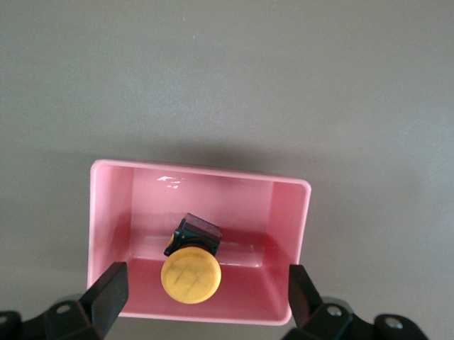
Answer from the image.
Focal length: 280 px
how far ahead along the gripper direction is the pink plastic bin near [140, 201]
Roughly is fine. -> Looks like 4 inches.
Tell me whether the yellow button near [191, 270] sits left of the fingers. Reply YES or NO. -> YES
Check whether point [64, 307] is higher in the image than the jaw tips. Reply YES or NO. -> NO.
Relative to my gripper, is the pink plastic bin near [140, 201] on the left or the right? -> I'm going with left.
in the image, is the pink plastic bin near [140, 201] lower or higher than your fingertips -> In the image, the pink plastic bin near [140, 201] appears higher than the fingertips.
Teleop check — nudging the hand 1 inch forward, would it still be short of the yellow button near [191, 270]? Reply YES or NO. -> NO
